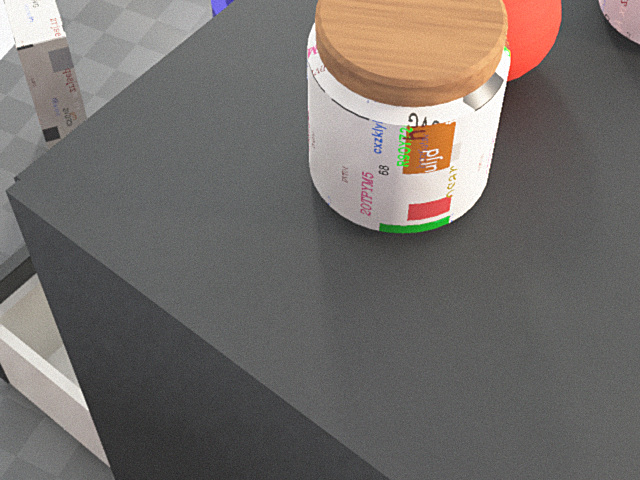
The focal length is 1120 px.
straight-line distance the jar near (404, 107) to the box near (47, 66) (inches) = 19.9
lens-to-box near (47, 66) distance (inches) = 34.2
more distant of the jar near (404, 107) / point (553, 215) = point (553, 215)
